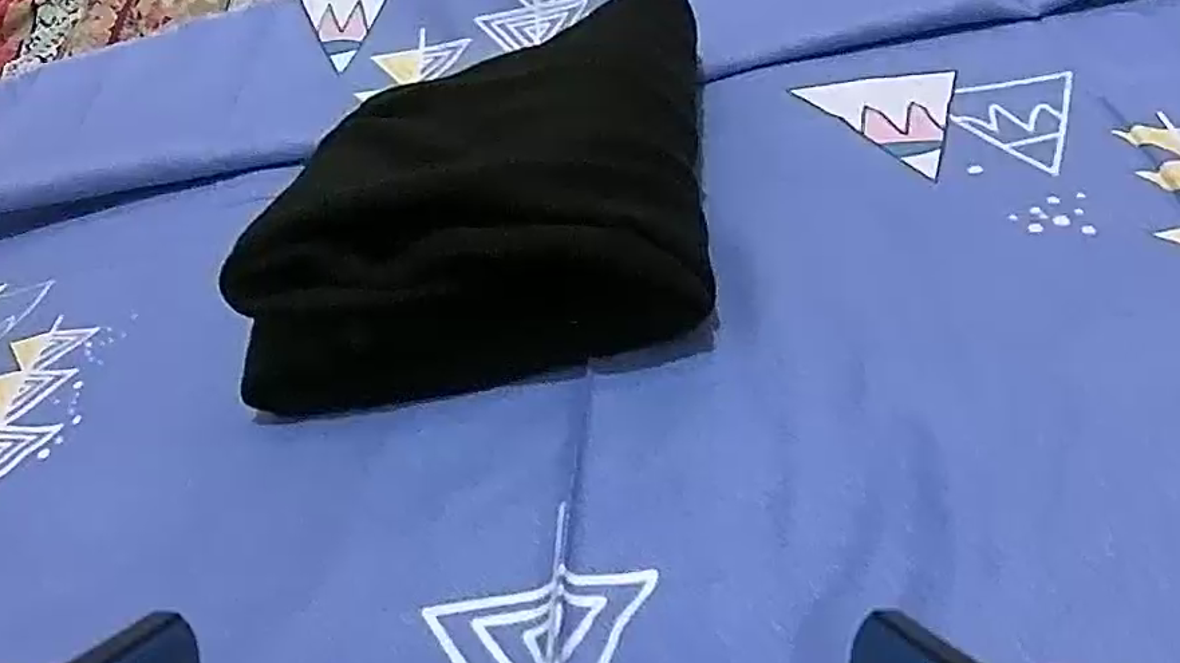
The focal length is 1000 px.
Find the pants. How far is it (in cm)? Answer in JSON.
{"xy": [484, 206], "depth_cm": 36.2}
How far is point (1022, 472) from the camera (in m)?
0.28
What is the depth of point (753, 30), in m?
0.53
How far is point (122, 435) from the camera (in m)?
0.45
